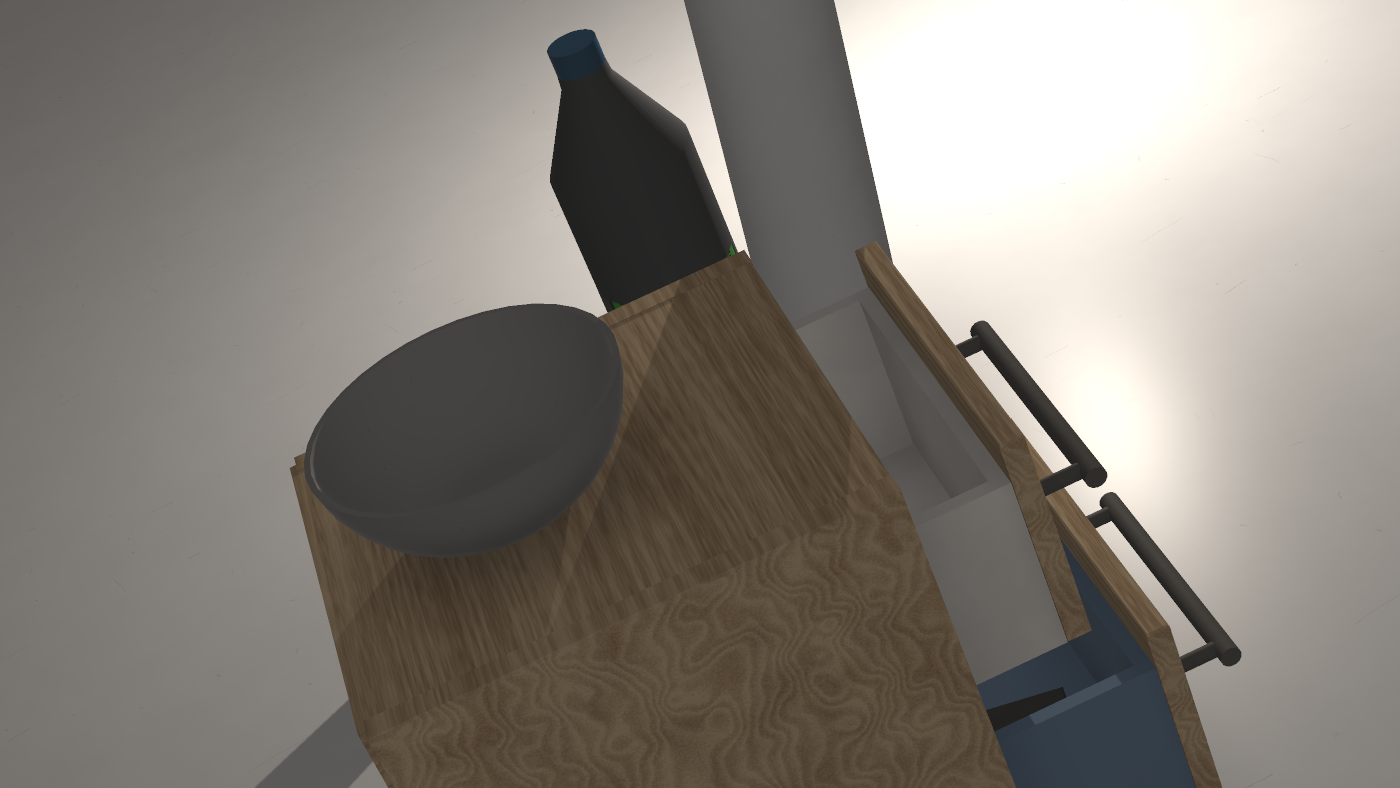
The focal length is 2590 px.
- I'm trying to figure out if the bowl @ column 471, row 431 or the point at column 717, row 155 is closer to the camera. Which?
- the bowl @ column 471, row 431
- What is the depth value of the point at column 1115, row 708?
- about 1.21 meters
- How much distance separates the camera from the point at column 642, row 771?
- about 1.13 meters
